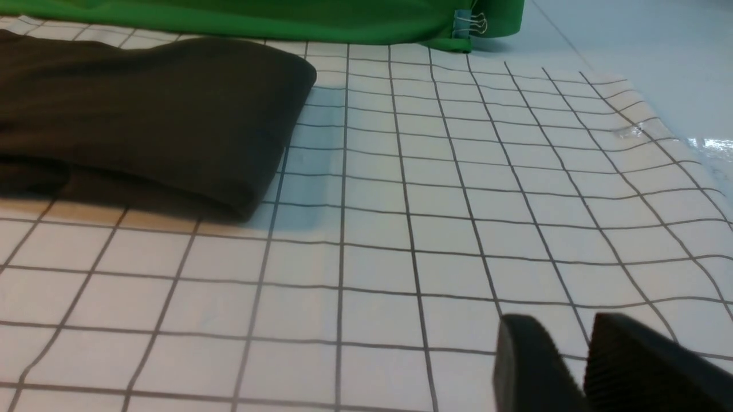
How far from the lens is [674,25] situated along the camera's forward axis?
0.888 metres

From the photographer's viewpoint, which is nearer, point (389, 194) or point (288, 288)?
point (288, 288)

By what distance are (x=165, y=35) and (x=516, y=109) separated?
0.397m

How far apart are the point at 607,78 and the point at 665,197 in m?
0.273

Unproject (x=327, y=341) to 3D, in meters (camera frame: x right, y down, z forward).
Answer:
(-0.026, 0.068, 0.279)

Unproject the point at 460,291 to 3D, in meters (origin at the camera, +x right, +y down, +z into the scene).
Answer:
(0.052, 0.047, 0.321)

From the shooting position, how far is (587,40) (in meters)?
0.763

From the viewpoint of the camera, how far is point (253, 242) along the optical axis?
0.335 m

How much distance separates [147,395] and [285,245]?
12.2cm

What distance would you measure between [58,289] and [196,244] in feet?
0.252

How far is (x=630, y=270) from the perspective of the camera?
0.355 m

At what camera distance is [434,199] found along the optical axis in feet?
1.298

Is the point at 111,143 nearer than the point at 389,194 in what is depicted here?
Yes

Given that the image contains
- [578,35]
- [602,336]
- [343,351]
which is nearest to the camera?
[602,336]

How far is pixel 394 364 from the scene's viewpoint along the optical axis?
273mm

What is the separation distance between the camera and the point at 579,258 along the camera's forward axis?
1.177 feet

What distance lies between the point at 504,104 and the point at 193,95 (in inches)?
12.36

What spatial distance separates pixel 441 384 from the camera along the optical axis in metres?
0.266

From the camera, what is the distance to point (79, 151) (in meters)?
0.331

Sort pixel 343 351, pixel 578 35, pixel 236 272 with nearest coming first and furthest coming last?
1. pixel 343 351
2. pixel 236 272
3. pixel 578 35

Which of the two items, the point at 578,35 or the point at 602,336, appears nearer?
the point at 602,336

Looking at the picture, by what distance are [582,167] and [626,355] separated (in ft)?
1.316

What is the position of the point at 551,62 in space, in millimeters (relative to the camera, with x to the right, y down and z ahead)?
(225, -198, 671)
